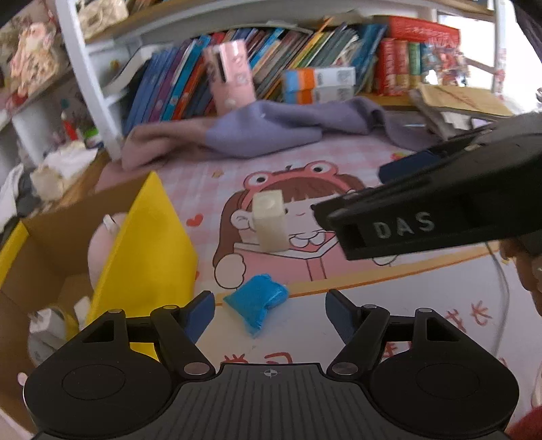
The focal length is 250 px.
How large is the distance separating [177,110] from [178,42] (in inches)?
9.73

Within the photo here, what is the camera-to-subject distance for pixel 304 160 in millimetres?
386

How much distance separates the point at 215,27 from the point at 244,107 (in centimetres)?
34.6

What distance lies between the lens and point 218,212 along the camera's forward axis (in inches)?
12.84

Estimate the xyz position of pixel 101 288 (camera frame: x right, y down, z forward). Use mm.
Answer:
(-92, 29, 112)

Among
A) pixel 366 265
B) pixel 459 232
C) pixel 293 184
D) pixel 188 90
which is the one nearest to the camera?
pixel 459 232

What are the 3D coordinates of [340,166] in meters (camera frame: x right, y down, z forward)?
(0.103, -0.103, 0.363)

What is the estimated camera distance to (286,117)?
0.403 meters

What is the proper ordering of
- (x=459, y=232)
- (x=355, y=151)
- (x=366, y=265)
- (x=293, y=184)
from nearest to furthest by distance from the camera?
(x=459, y=232), (x=366, y=265), (x=293, y=184), (x=355, y=151)

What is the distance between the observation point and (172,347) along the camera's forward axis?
68 mm

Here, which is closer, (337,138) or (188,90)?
(337,138)

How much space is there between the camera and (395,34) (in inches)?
15.39

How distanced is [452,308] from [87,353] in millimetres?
261

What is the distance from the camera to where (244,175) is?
0.381 m

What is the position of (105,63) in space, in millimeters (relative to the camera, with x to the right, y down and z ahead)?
(-412, -423, 416)

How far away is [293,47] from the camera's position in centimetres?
42.3

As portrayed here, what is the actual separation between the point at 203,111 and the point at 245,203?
0.323 meters

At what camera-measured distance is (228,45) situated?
0.354 meters

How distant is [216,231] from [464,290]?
0.286 metres

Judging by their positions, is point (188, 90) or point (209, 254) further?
point (188, 90)

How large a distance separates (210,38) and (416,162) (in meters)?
0.500

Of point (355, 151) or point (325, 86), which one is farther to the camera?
point (325, 86)

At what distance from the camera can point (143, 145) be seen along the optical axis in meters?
0.409
